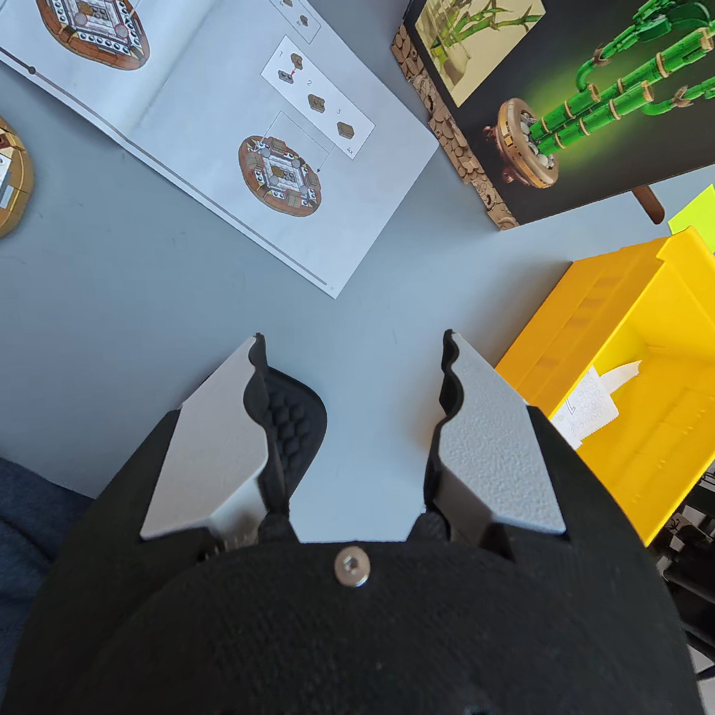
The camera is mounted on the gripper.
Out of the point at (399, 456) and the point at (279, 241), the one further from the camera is the point at (399, 456).
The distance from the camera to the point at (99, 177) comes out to 227 millimetres.
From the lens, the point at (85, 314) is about 243 millimetres away.
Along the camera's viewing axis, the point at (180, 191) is 241 millimetres out.
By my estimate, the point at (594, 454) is 385 millimetres from the camera.
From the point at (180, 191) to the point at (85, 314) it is 126 millimetres.
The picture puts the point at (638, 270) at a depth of 257 millimetres.
